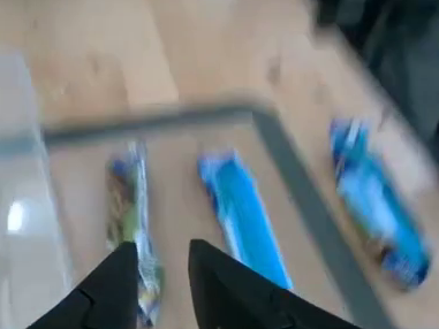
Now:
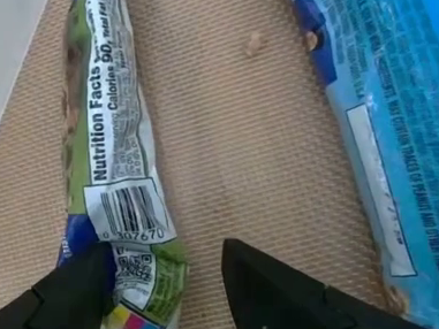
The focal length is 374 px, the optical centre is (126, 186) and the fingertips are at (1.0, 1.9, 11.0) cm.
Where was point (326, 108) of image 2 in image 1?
[217, 222]
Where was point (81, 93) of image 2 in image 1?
[134, 197]
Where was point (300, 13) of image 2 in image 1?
[207, 187]
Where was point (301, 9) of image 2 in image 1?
[207, 186]
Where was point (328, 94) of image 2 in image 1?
[217, 216]
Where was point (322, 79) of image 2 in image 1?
[214, 211]
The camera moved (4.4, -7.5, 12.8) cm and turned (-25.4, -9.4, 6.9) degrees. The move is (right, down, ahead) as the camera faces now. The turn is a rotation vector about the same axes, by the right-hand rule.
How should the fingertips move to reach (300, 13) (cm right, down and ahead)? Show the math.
In image 1: (207, 187)
Lens distortion: small, but the parallax is too slight for a reliable depth
Depth ~ 11.2 cm
Right of the camera = (x - centre x) * depth / focal length = (300 - 126) * 11.2 / 374 = 5.2 cm
Down from the camera = (y - centre y) * depth / focal length = (13 - 186) * 11.2 / 374 = -5.2 cm
From the fingertips = (right, down, depth) - fingertips = (5.2, -5.2, 11.2) - (1.0, 1.9, 11.0) = (4.2, -7.1, 0.2) cm
Between the fingers? no
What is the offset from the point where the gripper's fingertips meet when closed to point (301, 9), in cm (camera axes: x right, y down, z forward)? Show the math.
In image 1: (207, 186)
Lens distortion: small
Corrected for the turn = (207, 186) rotated by (25.4, 9.4, -6.9) degrees = (277, -13)
Parallax in x = 277 - 301 = -24 px
Pixels from centre = 277 - 126 = 151 px
Depth = (focal length * move right - pixels from centre * move ahead) / parallax = (374 * 4.4 - 151 * 12.8) / (-24) = (1645.6 - 1932.8) / (-24) = -287.2 / (-24) = 12.0 cm
Right of the camera = (x - centre x) * depth / focal length = (301 - 126) * 12.0 / 374 = 5.6 cm
Down from the camera = (y - centre y) * depth / focal length = (9 - 186) * 12.0 / 374 = -5.7 cm
From the fingertips = (right, down, depth) - fingertips = (5.6, -5.7, 12.0) - (1.0, 1.9, 11.0) = (4.6, -7.6, 1.0) cm
Between the fingers? no
